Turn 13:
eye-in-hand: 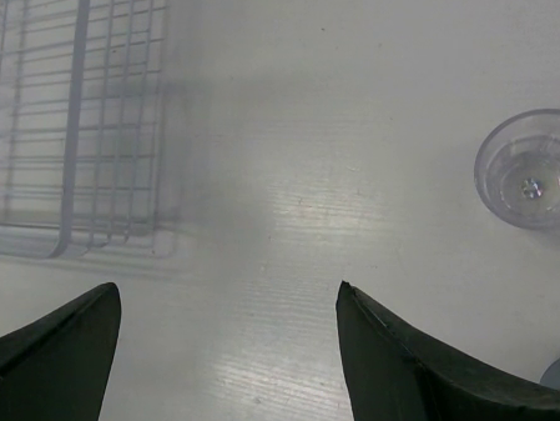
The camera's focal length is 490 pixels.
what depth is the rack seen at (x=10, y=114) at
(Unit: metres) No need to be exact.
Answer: 0.52 m.
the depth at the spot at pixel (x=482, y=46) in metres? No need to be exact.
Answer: About 0.35 m.
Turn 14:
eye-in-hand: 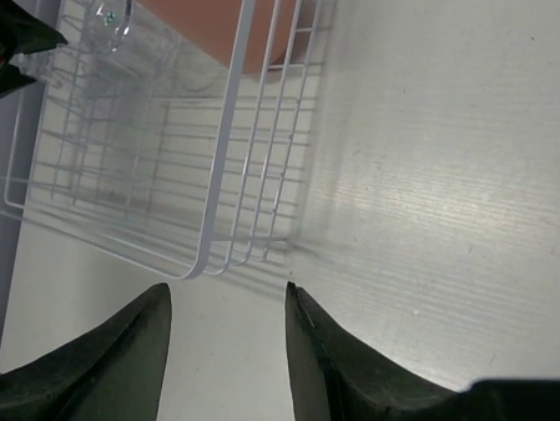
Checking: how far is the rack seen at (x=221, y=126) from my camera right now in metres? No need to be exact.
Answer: Roughly 0.32 m.
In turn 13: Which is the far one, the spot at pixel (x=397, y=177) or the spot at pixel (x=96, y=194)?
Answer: That's the spot at pixel (x=96, y=194).
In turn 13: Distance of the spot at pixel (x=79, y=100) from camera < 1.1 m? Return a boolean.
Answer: true
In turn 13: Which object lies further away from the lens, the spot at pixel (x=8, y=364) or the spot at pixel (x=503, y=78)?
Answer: the spot at pixel (x=503, y=78)
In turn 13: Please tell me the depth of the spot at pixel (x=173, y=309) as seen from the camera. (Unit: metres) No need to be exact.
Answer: 0.42 m.
